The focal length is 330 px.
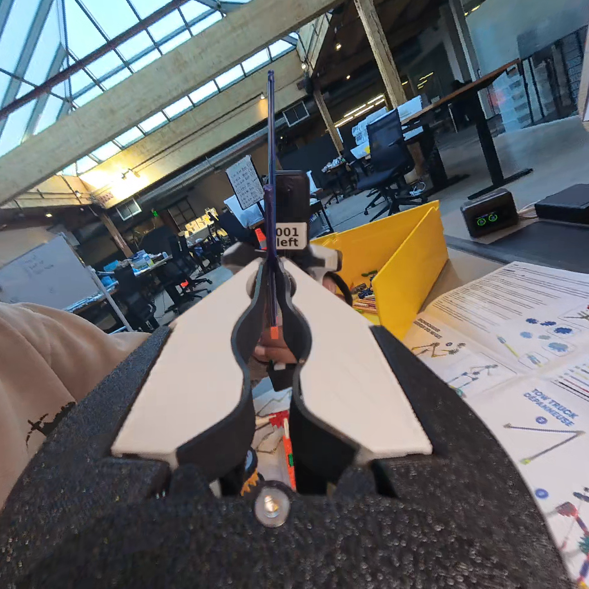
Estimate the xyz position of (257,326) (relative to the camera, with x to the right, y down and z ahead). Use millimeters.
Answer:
(-13, 11, 108)

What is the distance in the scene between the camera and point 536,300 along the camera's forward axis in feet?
1.246

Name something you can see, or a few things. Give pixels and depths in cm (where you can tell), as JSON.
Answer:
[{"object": "orange connector", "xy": [273, 333]}, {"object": "upright blue rod", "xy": [271, 198], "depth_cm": 19.6}]

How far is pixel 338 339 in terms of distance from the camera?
0.092m

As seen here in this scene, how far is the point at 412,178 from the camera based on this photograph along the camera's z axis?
16.067ft

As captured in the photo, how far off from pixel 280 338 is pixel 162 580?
0.248 m

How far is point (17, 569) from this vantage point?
0.149 feet

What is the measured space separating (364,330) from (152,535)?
67mm

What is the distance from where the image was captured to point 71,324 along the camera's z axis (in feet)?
1.333

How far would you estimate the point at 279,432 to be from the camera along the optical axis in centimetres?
37.7

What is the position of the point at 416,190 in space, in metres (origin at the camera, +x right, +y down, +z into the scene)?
(1.580, -1.371, 4.467)

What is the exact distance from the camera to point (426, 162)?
4120mm

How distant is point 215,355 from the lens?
0.084 m

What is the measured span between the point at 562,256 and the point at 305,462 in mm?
498
